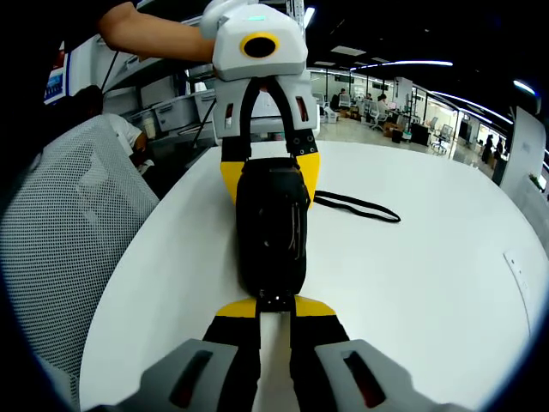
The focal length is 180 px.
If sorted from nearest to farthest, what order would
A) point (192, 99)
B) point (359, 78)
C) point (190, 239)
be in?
point (190, 239), point (192, 99), point (359, 78)

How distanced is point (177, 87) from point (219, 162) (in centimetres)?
254.4

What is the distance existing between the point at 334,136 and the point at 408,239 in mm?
3569

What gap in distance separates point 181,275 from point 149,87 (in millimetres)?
2488

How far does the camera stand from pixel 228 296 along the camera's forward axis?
0.131 m

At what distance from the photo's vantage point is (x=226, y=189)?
0.876 ft

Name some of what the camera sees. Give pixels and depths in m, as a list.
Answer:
- tape measure (272,227): 0.107 m

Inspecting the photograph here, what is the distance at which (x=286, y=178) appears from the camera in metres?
0.106

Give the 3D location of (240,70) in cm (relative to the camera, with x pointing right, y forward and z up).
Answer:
(-3.1, 11.5, 11.8)

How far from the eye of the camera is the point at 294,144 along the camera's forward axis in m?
0.142

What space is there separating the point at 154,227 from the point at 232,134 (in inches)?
6.48

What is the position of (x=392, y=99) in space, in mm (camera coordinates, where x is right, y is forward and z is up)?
(3613, 4032, 3582)

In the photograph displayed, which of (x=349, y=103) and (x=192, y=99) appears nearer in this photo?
(x=192, y=99)

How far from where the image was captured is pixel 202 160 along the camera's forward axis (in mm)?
380

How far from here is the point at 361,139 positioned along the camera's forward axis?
3.159m

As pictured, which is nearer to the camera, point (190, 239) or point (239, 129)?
point (239, 129)

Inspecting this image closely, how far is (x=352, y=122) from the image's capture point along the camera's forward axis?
4526 mm

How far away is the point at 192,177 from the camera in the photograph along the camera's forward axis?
31.2cm
